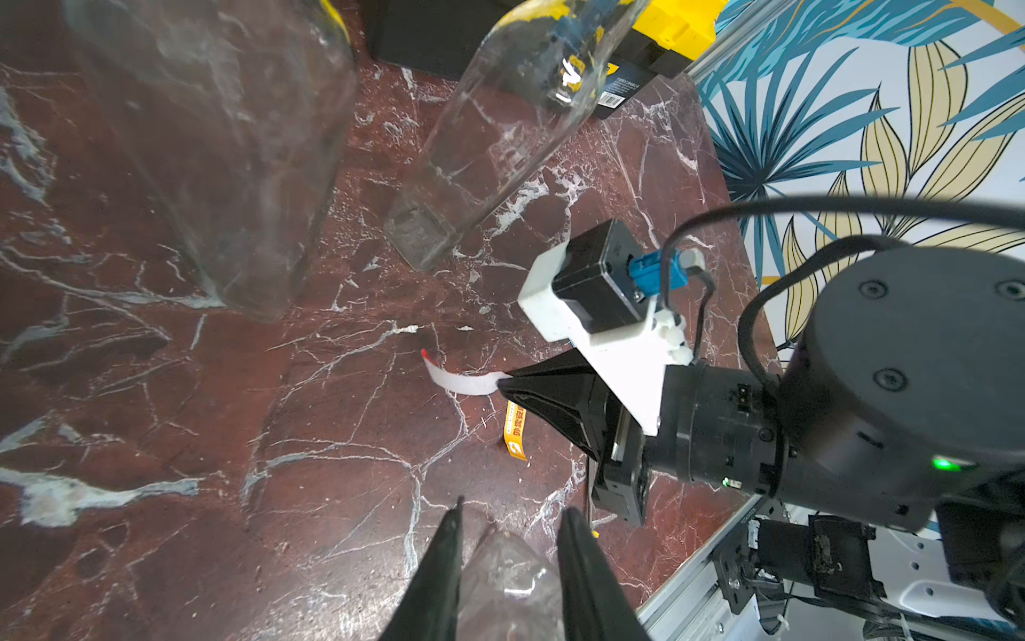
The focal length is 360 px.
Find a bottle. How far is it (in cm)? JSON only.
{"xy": [525, 96], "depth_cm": 16.0}
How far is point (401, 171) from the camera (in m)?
0.33
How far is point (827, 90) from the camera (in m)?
0.61
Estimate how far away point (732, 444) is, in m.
0.17
